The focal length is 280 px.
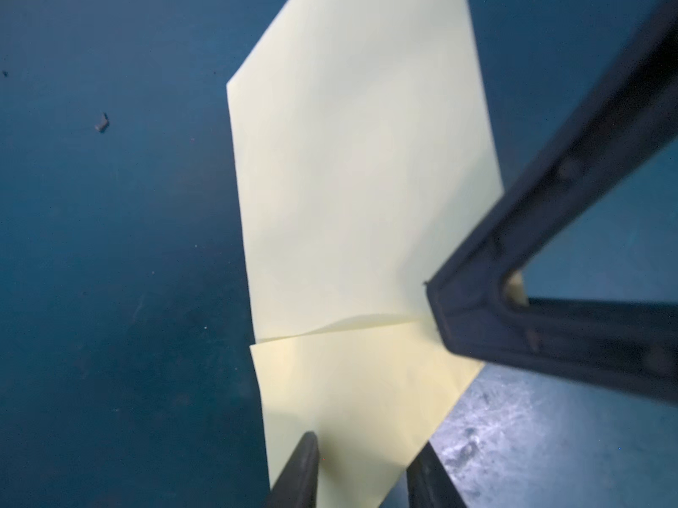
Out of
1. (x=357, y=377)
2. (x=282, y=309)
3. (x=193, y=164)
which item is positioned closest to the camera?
(x=357, y=377)

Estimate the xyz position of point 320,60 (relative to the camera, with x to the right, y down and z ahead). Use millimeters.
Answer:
(-8, -79, 130)

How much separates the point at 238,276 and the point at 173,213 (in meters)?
0.043

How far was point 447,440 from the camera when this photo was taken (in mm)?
108

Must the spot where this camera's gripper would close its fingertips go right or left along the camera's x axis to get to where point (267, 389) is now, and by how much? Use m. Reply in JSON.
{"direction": "left", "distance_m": 0.036}

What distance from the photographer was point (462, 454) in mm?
106

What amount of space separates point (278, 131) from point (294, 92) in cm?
1.8

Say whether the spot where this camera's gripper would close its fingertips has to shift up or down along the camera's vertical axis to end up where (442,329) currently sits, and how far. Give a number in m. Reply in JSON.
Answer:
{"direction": "up", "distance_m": 0.035}

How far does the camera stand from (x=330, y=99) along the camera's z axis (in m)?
0.124

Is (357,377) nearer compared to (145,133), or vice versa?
(357,377)

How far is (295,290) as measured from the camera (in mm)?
120

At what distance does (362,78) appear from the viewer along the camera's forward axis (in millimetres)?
118

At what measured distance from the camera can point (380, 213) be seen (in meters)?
0.112

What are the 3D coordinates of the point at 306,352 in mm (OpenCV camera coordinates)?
(-12, 36, 112)

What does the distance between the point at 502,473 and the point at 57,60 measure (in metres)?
0.278

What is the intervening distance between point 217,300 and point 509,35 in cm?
18.3

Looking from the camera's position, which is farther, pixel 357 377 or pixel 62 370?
pixel 62 370

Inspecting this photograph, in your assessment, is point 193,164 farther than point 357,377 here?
Yes

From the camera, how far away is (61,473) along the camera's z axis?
0.400 feet

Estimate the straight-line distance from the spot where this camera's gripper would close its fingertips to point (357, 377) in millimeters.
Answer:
16

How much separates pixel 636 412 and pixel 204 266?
0.193 meters

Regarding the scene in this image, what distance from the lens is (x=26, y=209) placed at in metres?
0.147

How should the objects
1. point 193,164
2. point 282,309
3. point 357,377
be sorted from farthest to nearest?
point 193,164
point 282,309
point 357,377

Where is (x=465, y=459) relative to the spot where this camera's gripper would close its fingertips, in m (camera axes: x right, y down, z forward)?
(0.043, 0.022, 0.014)

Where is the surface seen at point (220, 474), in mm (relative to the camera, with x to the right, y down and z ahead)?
(-47, 83, 114)

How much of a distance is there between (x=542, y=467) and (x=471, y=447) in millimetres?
29

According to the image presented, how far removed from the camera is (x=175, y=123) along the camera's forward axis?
0.149 metres
